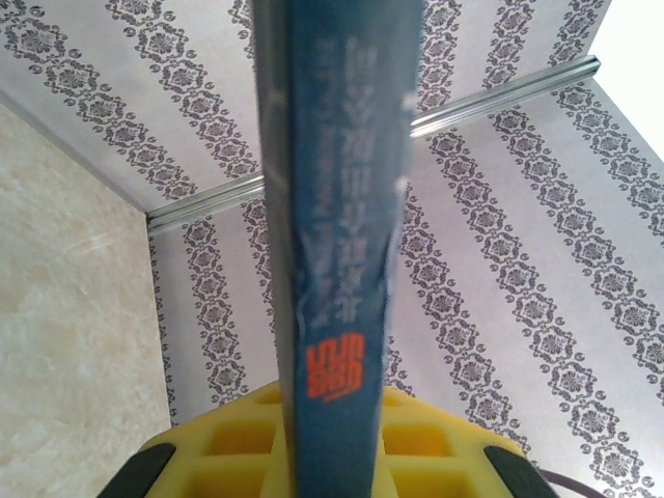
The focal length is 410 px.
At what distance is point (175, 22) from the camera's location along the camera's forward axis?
1.724ft

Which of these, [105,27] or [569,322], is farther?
[569,322]

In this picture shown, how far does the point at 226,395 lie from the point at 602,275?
0.67 m

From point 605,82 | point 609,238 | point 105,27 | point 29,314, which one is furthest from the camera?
point 605,82

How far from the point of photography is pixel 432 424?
0.229 ft

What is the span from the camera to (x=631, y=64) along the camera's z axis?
733mm

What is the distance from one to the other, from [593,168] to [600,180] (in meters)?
0.03

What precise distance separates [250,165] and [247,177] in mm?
35

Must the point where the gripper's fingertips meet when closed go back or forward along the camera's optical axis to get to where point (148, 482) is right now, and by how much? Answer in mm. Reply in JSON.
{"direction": "back", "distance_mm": 39}

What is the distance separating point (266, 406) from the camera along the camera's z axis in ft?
0.25

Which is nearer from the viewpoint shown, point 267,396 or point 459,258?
point 267,396

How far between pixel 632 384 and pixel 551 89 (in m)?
0.57

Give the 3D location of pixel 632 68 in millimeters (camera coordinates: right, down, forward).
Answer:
(558, -333, 734)

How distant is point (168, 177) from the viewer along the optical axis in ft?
2.55

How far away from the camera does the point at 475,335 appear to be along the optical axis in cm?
67.4

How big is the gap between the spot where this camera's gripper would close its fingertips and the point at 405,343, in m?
0.62

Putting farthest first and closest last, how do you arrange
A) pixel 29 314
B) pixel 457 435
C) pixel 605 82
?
1. pixel 605 82
2. pixel 29 314
3. pixel 457 435

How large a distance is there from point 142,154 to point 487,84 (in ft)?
2.17

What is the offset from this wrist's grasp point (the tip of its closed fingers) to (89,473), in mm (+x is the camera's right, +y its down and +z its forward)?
(-258, 207, 346)

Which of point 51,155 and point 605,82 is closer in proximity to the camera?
point 51,155

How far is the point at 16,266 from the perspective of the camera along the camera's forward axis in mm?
439

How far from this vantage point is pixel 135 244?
71.5cm

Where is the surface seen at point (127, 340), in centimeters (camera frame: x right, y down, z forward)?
(-28.8, 12.9, 59.0)

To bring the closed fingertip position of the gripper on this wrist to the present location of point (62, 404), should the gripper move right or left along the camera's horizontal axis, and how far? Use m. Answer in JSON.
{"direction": "left", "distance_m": 0.284}

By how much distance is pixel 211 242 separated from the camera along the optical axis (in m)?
0.83

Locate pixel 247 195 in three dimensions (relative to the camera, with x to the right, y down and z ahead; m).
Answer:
(-0.161, -0.118, 0.847)

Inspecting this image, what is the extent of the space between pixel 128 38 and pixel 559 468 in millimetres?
844
